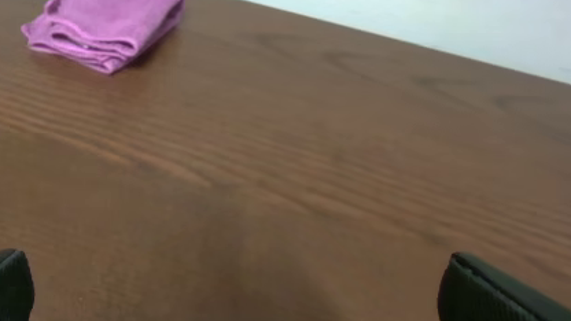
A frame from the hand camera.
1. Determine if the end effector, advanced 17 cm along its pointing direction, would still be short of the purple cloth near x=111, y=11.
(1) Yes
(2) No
1
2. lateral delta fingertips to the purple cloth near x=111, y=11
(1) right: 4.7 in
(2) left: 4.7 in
2
